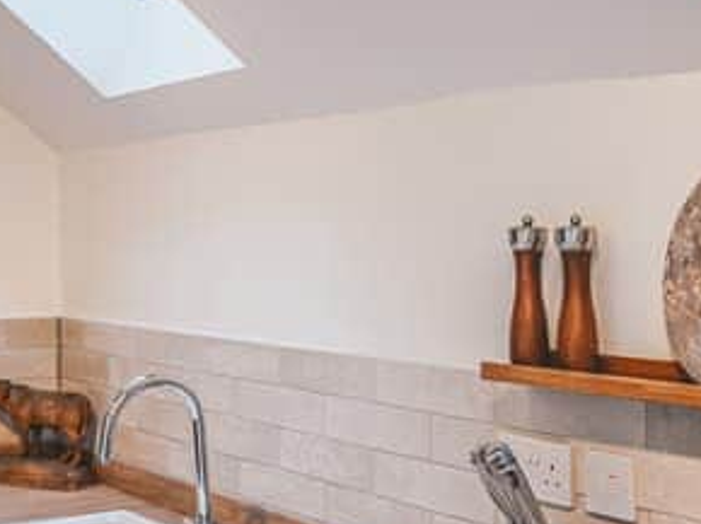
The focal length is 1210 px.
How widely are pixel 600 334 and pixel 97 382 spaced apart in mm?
1580

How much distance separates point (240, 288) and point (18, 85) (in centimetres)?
85

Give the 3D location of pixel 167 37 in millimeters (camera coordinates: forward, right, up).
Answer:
(2442, -367, 450)

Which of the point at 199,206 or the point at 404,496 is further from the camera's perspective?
the point at 199,206

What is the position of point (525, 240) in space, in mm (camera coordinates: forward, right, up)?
(1701, 243, 29)

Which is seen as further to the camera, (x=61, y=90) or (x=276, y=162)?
(x=61, y=90)

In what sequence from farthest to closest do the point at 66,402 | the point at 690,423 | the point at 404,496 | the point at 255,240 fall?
1. the point at 66,402
2. the point at 255,240
3. the point at 404,496
4. the point at 690,423

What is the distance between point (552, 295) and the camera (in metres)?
1.73

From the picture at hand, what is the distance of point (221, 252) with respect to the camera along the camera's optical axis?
2444mm

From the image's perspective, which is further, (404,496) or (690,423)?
(404,496)

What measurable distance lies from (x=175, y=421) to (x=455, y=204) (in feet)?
3.13

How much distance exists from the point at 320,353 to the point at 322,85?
474 mm

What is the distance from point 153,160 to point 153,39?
0.30 meters

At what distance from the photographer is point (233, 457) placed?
238cm

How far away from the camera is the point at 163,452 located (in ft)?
8.53

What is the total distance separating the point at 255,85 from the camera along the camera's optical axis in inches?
86.5

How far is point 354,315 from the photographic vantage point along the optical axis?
6.90 ft

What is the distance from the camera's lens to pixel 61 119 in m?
2.86

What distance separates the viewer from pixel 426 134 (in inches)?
76.8

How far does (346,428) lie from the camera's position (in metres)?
2.10

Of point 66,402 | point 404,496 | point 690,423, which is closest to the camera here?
point 690,423

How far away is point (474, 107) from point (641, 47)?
34 centimetres

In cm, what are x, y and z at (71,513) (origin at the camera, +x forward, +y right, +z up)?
(250, -59, -53)
